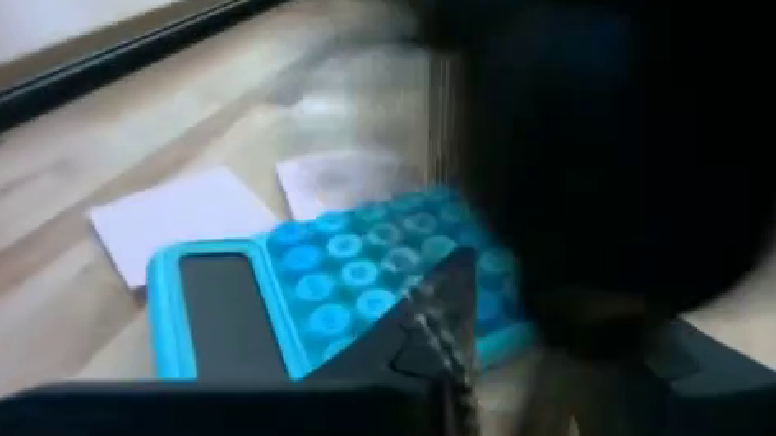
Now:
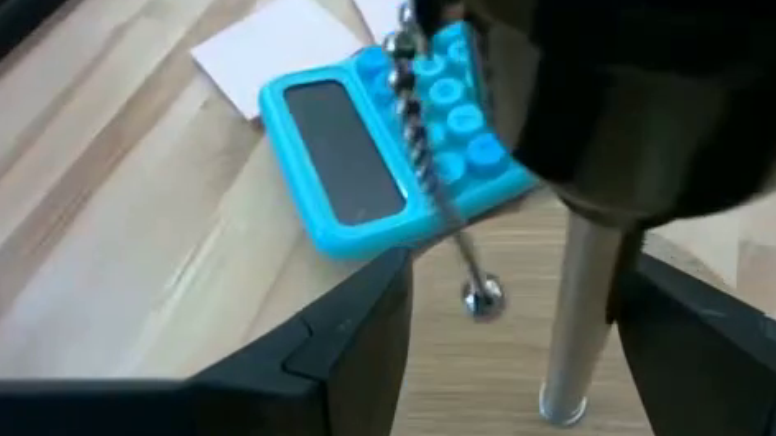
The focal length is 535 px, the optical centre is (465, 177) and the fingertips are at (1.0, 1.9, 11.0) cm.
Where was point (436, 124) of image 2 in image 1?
[343, 306]
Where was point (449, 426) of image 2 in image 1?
out of view
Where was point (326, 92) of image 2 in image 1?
[227, 265]
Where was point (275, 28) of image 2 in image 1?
[189, 198]
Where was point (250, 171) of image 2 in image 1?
[114, 349]
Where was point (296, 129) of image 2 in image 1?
[183, 298]
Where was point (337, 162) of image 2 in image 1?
[222, 337]
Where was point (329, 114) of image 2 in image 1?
[226, 287]
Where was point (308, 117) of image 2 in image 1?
[200, 288]
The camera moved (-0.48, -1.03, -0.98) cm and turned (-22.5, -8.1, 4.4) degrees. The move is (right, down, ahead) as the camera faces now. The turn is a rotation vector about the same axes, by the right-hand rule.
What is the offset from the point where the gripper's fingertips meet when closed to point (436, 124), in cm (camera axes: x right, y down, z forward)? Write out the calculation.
Same point in image 1: (343, 306)
Lens distortion: small
Corrected for the turn = (343, 306) rotated by (22.5, 8.1, -4.4) degrees = (425, 98)
Parallax in y = 98 - 124 = -26 px
Pixels from centre = 98 - 177 = -79 px
Depth = (focal length × move down - pixels from centre × move ahead) / parallax = (535 × (-1.03) - (-79) × (-0.98)) / (-26) = (-551.05 - 77.42) / (-26) = -628.47 / (-26) = 24.2 cm
Right of the camera = (x - centre x) × depth / focal length = (436 - 465) × 24.2 / 535 = -1.3 cm
Down from the camera = (y - centre y) × depth / focal length = (124 - 177) × 24.2 / 535 = -2.4 cm
Offset = (right, down, depth) - fingertips = (-1.3, -2.4, 24.2) - (1.0, 1.9, 11.0) = (-2.3, -4.3, 13.2) cm
If I closed now, would that point be between the fingertips? no
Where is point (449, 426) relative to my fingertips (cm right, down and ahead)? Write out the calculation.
Same point in image 1: out of view, so can't triangulate
Estimated depth ≈ 19.4 cm
Right of the camera = (x - centre x) × depth / focal length = (449 - 465) × 19.4 / 535 = -0.6 cm
Down from the camera = (y - centre y) × depth / focal length = (426 - 177) × 19.4 / 535 = 9.0 cm
Offset = (right, down, depth) - fingertips = (-0.6, 9.0, 19.4) - (1.0, 1.9, 11.0) = (-1.6, 7.1, 8.4) cm
If I closed now, would that point be between the fingertips? no
